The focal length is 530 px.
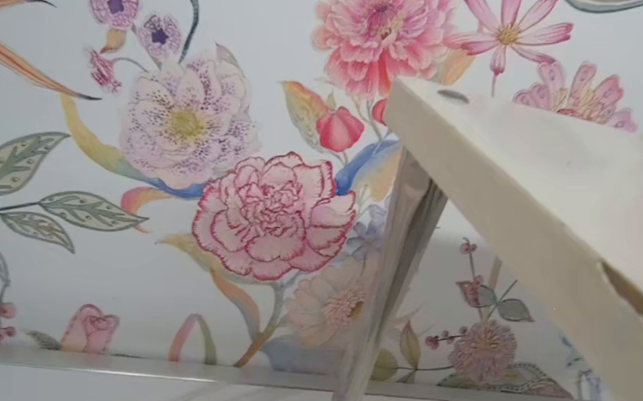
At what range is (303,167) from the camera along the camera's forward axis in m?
0.516

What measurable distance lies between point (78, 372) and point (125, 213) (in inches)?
5.89

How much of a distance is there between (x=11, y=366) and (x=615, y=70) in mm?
630

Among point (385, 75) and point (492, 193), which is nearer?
point (492, 193)

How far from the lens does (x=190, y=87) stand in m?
0.472

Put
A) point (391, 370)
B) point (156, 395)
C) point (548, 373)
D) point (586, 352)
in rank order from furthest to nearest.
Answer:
point (548, 373)
point (391, 370)
point (156, 395)
point (586, 352)

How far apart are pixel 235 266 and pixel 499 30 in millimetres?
325

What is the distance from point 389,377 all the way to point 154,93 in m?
0.393

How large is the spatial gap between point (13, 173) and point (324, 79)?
28.3 centimetres

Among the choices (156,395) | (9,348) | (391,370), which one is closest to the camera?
(156,395)

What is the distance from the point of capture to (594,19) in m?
0.503

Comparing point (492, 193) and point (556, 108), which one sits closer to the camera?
point (492, 193)

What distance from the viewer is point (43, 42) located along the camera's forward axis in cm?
44.1

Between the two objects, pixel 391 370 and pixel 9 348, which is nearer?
pixel 9 348

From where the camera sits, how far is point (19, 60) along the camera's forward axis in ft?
1.452

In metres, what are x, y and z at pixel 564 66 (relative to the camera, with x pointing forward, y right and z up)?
(0.516, 0.230, 0.116)

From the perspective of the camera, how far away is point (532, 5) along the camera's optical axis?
1.610 ft

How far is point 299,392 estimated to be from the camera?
541 millimetres

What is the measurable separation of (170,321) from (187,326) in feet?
0.059

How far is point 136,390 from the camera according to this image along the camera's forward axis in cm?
49.2

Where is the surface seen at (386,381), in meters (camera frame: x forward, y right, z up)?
(0.619, 0.080, -0.208)

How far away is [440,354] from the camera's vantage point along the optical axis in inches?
24.60

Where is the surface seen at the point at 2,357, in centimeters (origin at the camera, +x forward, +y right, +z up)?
(50.8, -31.2, -14.6)
